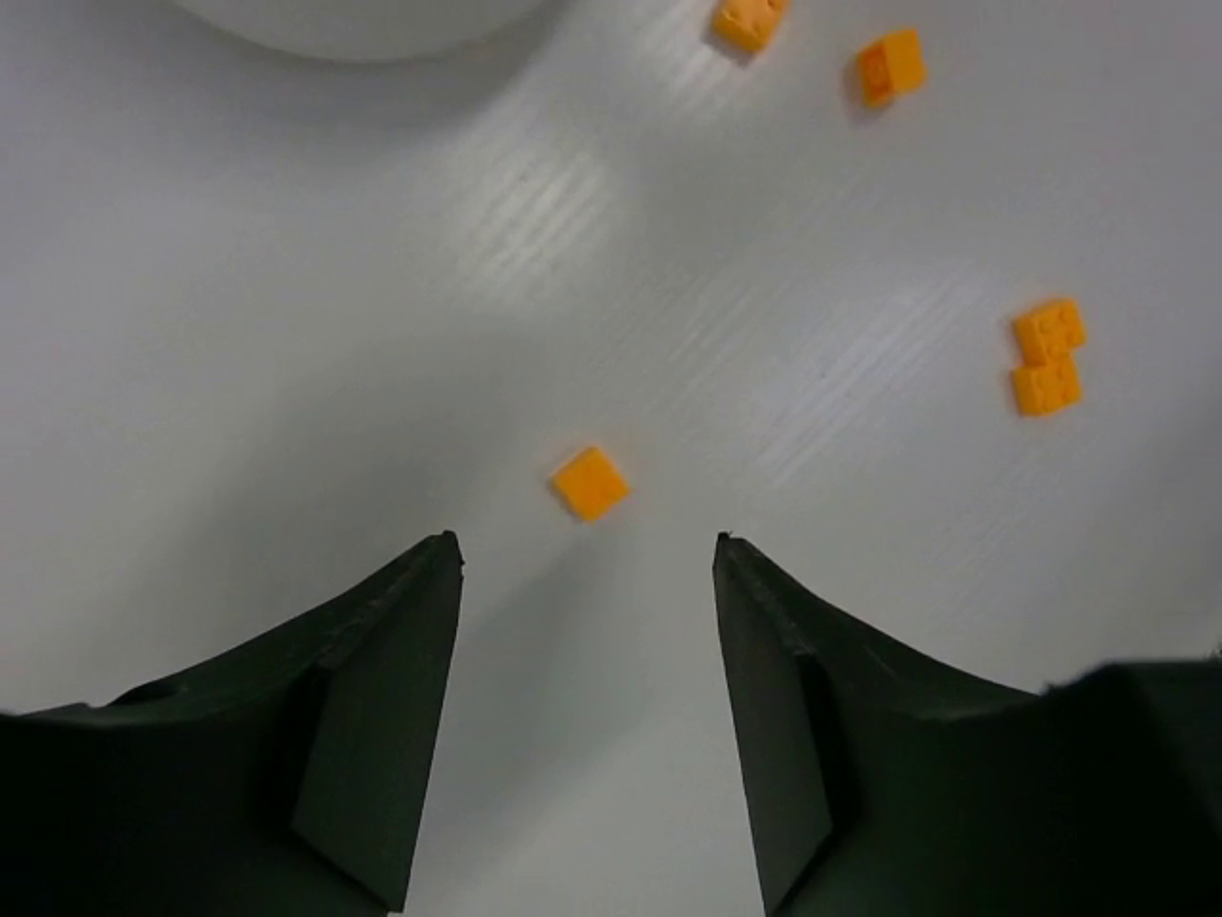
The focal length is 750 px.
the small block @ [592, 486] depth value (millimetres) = 214
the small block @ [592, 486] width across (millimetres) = 17
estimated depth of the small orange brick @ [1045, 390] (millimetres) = 239
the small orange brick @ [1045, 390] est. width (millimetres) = 20
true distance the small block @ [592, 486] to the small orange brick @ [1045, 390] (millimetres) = 150
